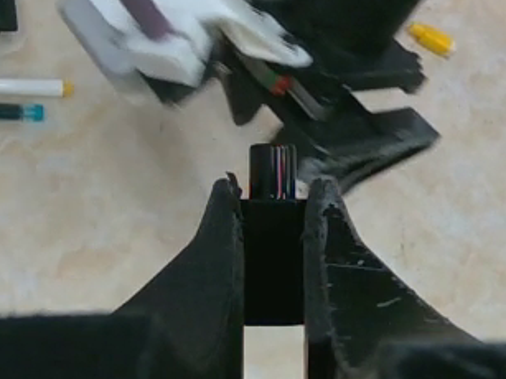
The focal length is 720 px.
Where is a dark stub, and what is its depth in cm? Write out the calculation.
Position in the image: (272, 162)
Endpoints: (272, 144), (272, 198)
Apparent size = 198 - 144 = 54 px
True size ~ 1.1 cm
Depth = focal length * true size / apparent size = 720 * 1.1 / 54 = 14.7 cm
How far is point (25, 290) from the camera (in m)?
0.35
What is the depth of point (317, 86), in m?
0.27
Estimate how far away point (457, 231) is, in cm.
48.5
